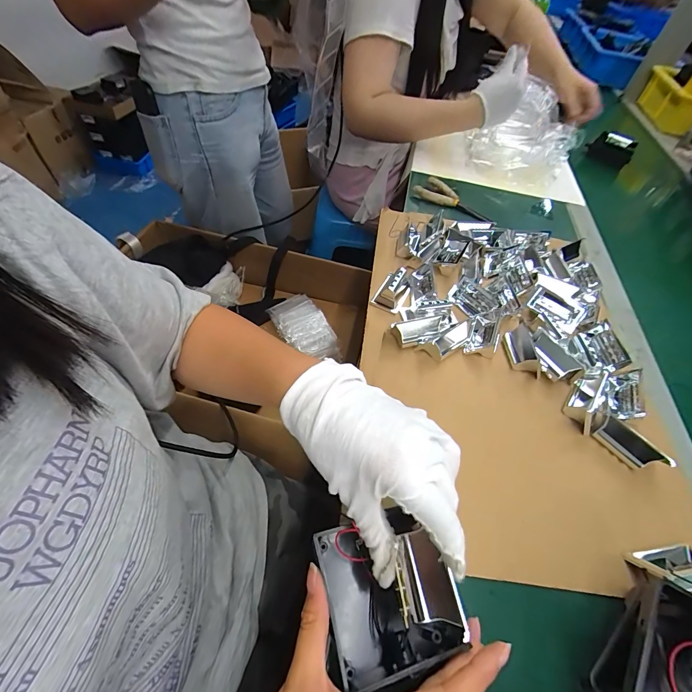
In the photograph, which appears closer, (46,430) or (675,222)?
(46,430)

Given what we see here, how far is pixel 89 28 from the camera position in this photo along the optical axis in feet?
1.72

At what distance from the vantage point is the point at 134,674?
23.7 cm

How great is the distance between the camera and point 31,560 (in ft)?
0.53

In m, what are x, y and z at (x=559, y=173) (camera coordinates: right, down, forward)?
(0.428, -0.346, 0.685)

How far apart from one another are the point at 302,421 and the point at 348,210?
2.840 feet

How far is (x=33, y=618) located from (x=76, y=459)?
2.78 inches

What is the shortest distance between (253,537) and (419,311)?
12.79 inches

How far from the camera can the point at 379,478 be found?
189 mm

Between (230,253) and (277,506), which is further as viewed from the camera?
(230,253)

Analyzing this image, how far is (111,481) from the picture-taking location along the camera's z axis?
0.657 feet

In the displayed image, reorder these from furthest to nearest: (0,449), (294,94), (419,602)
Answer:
(294,94)
(419,602)
(0,449)

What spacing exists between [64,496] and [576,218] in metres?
0.81

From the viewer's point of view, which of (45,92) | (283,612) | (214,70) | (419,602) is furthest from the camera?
(45,92)

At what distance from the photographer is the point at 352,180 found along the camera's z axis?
0.94 m

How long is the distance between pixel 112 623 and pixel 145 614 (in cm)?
3.8

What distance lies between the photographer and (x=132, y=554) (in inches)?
8.04

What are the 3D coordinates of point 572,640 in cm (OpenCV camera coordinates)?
(16.5, 21.4, 24.6)

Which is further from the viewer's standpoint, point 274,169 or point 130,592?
point 274,169

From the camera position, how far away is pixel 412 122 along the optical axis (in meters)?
0.69

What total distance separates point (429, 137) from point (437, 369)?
1.880ft

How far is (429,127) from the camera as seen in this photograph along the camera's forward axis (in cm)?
69.3

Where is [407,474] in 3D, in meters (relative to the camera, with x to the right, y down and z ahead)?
(0.034, 0.071, 0.187)
